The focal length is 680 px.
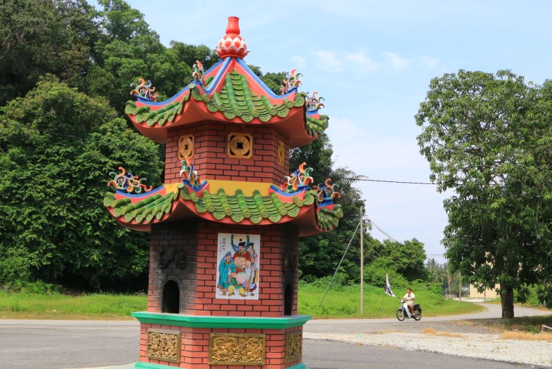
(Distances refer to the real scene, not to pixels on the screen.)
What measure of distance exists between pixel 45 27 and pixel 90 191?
11.9 metres

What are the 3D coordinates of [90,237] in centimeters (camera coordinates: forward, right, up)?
(3686, -1016, -289)

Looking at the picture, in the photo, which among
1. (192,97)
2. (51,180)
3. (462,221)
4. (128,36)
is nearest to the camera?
(192,97)

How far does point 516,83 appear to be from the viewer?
3077 cm

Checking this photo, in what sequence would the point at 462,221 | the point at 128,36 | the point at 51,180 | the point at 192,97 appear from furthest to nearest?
1. the point at 128,36
2. the point at 51,180
3. the point at 462,221
4. the point at 192,97

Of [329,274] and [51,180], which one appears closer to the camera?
[51,180]

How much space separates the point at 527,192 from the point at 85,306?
20490 millimetres

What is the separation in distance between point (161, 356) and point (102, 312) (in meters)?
22.2

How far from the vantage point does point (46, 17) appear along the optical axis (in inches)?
1672

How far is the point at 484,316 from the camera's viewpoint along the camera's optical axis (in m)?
44.2

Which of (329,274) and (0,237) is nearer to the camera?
(0,237)

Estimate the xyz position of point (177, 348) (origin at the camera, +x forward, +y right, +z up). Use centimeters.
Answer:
(1044, -153, -254)

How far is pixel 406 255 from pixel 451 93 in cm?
2840

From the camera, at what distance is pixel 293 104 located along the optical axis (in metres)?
10.7

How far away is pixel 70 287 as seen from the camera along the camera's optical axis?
39.0m

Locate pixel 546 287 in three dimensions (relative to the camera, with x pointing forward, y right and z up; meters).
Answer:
(29.89, 11.65, -4.44)

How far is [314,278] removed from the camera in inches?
2023

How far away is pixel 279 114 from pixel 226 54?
6.65 feet

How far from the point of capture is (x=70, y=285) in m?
39.1

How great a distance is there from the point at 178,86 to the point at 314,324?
20.7m

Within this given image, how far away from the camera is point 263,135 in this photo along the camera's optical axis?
11.3 m

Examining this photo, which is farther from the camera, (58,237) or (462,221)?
(58,237)

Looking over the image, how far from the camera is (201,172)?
1091 centimetres
